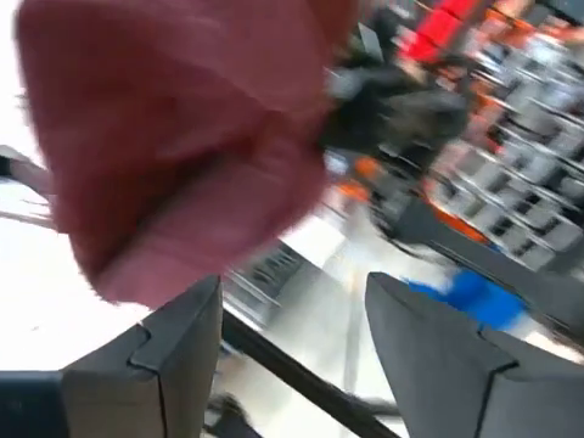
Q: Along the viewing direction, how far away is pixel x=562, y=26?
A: 1917 mm
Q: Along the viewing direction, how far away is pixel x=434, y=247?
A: 629 mm
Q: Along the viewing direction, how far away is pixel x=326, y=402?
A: 701 mm
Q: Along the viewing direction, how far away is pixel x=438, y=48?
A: 1991 mm
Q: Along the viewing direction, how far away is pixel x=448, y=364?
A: 70 mm
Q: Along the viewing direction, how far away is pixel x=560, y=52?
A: 1868 mm
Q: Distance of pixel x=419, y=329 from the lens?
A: 79 mm
